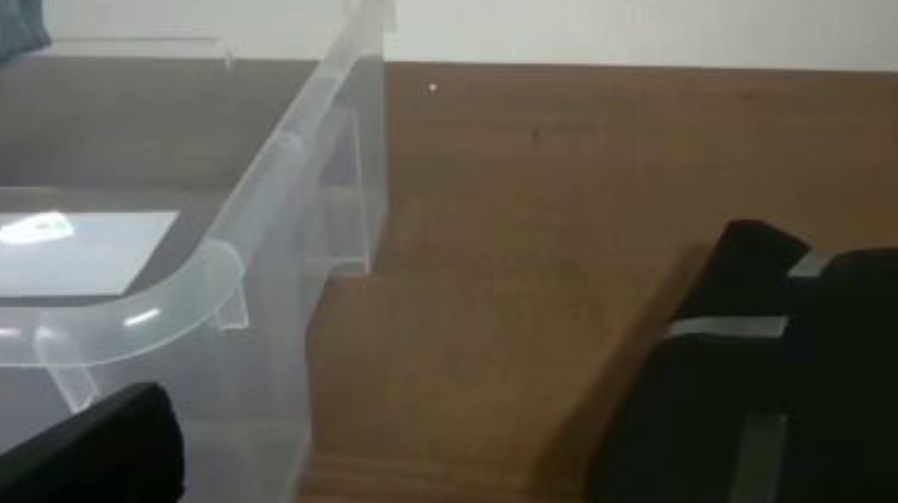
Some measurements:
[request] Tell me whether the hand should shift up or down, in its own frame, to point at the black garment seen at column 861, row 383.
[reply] down
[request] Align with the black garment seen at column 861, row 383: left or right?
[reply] right
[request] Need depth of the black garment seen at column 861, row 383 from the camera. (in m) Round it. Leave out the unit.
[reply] 0.26
